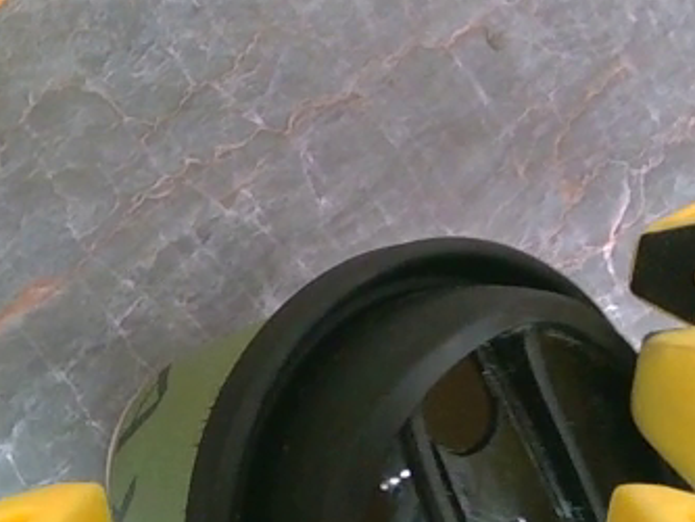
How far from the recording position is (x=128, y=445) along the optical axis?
0.645 feet

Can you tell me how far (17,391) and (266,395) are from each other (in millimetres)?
111

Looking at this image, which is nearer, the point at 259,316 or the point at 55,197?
the point at 55,197

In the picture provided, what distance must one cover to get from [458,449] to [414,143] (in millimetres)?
167

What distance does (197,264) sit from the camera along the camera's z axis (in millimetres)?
226

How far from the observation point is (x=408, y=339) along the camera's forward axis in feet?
0.371

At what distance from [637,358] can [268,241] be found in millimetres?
128

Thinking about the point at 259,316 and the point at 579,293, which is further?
the point at 259,316

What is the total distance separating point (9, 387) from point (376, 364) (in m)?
0.123

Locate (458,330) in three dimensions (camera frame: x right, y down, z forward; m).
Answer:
(0.015, 0.009, 0.113)

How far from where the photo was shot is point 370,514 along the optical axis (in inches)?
4.19

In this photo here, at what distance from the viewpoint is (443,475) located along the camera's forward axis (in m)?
0.114

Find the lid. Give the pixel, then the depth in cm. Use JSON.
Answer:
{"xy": [399, 489], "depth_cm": 11.0}

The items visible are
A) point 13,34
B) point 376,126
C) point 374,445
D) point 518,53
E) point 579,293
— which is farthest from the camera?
point 518,53

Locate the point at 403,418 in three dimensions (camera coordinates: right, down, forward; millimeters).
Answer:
(7, 20, 107)

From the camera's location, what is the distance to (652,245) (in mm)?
169

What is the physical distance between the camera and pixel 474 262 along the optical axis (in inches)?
5.27

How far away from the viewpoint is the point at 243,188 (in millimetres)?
237
